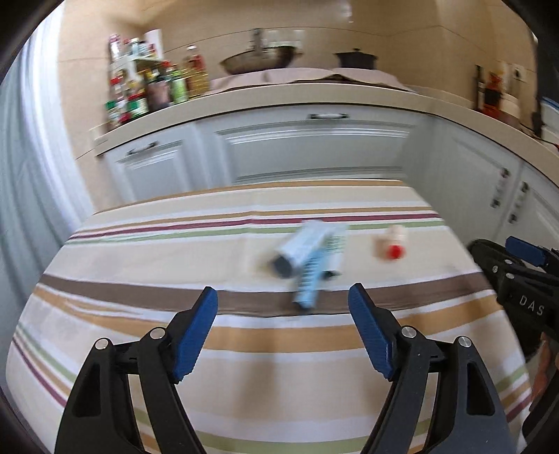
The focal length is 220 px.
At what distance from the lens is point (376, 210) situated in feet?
0.971

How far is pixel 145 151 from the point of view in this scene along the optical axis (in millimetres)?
560

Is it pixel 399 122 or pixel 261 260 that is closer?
pixel 261 260

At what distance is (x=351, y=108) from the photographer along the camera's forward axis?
54.3 cm

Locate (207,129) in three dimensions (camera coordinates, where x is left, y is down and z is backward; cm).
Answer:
(22.5, -31.4, -55.9)

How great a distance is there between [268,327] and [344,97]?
61.5 cm

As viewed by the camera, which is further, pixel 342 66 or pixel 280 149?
pixel 342 66

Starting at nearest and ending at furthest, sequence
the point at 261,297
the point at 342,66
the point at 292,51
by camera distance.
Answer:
the point at 261,297
the point at 292,51
the point at 342,66

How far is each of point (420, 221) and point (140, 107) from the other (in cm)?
83.0

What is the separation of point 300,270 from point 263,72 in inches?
28.59

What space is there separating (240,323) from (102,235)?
0.354 m

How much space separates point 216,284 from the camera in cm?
21.4

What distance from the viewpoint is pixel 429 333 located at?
0.143 metres

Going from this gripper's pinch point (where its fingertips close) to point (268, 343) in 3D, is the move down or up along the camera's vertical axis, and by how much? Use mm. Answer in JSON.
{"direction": "down", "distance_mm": 55}

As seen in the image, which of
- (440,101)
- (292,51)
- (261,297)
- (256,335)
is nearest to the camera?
(256,335)

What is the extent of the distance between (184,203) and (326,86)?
486mm

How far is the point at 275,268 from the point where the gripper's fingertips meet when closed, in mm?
80

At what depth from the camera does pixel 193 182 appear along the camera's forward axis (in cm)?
65.9

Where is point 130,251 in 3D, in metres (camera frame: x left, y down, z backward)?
(0.232, 0.026, -0.266)

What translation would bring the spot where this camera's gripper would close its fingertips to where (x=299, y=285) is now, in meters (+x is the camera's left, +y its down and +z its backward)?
(-0.016, 0.011, -0.057)

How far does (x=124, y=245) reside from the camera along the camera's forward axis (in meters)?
0.279

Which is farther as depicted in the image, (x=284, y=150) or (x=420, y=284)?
(x=284, y=150)

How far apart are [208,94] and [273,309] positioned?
0.649m

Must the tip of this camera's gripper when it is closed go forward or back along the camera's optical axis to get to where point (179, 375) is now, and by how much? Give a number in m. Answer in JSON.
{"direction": "back", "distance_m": 0.071}

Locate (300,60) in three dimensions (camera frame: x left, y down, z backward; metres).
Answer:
(-0.093, -0.904, -0.836)

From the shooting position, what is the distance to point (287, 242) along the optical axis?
0.703 ft

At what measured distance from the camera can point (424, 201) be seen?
1.010ft
